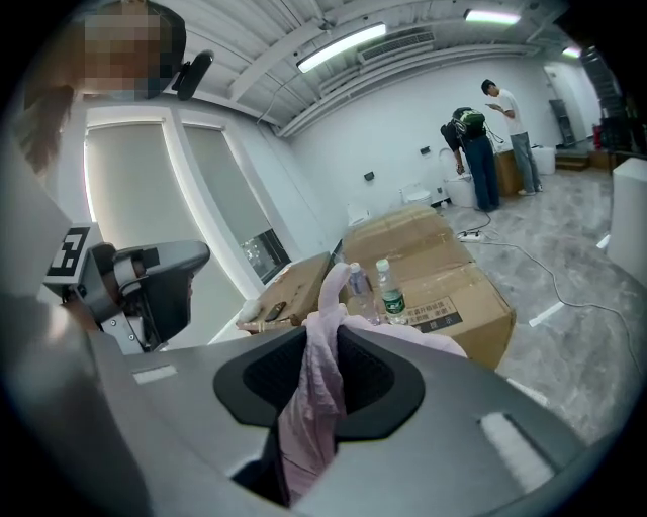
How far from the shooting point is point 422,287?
0.521 meters

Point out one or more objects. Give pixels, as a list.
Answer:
- cloth (309,410)

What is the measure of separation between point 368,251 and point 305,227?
1.580 m

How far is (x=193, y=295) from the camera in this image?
2.966 ft

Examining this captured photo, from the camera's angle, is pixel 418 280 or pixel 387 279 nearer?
pixel 387 279

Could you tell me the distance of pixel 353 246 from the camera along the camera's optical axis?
0.768 metres

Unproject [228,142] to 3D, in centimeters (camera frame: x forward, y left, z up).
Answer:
(153.8, 123.0, 141.8)

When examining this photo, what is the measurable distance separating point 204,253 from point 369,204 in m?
2.922

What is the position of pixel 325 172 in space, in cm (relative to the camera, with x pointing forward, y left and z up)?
(273.3, -2.0, 153.5)

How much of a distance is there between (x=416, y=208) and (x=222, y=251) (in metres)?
1.412

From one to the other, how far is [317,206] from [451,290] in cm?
260.7

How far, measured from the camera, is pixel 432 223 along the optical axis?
61.0cm

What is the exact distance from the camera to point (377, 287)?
2.167 ft

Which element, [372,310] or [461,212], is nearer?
[372,310]

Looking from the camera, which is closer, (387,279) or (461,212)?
(387,279)

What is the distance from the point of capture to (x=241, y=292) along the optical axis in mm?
1263

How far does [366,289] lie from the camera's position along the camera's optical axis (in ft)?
1.447

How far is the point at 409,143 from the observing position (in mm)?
2067
